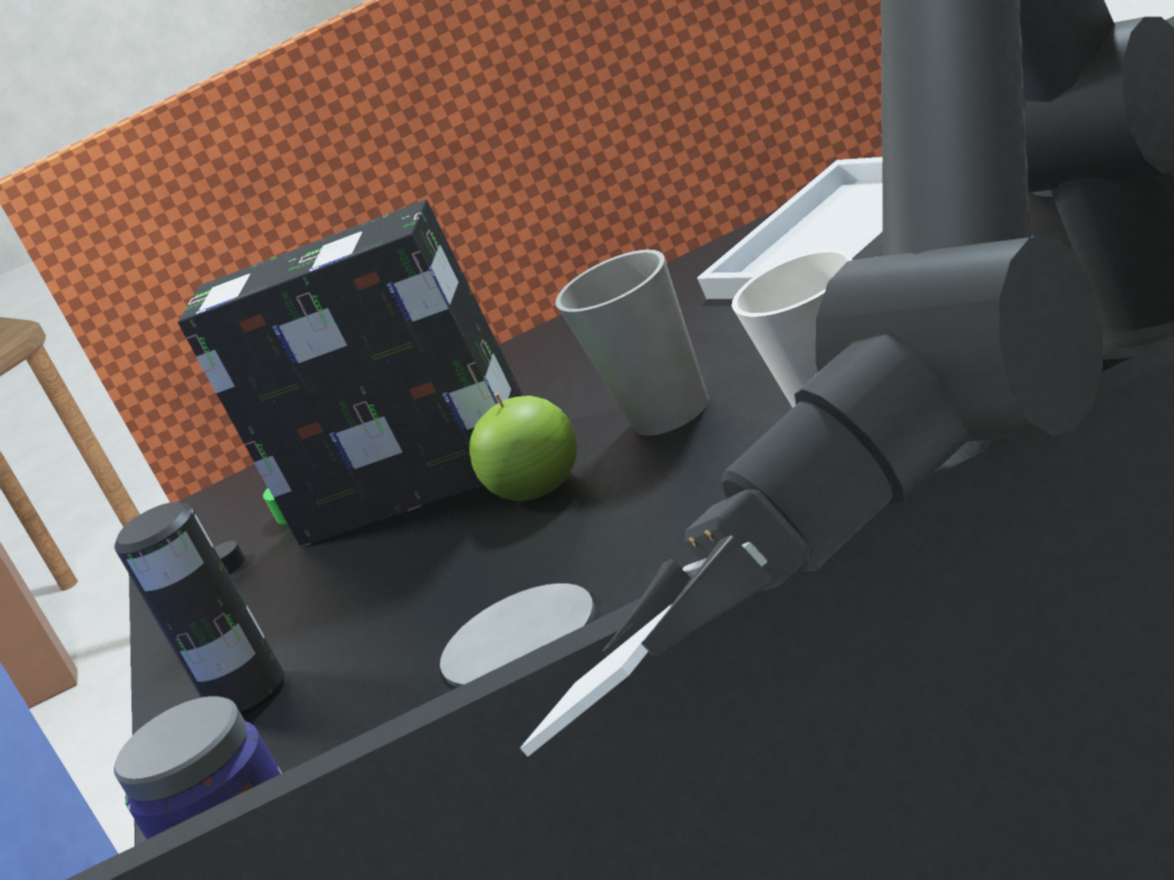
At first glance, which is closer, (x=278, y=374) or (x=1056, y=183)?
(x=1056, y=183)

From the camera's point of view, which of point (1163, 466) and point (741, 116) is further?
point (741, 116)

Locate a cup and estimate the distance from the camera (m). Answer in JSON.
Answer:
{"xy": [637, 339], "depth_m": 1.594}

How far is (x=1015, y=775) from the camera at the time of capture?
119.7 cm

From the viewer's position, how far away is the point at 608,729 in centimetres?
114.7

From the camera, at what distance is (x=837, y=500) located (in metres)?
1.043

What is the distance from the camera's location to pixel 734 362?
5.528ft

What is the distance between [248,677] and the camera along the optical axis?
4.976ft

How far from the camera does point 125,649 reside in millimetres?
3279

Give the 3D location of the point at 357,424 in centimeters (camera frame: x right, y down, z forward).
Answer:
(-15.6, -1.0, 166.9)

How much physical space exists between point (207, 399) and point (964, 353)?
1.261 meters

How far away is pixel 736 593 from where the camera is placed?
992 mm

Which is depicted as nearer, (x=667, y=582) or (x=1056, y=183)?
(x=667, y=582)

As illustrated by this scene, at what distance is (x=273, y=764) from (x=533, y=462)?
0.374m

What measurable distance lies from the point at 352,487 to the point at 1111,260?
571 mm

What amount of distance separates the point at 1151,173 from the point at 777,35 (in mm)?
878

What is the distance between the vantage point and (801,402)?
1.068 m

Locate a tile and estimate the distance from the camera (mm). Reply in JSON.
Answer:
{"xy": [592, 687], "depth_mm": 1016}

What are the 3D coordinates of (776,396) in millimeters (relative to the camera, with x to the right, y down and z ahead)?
(124, -29, 1608)
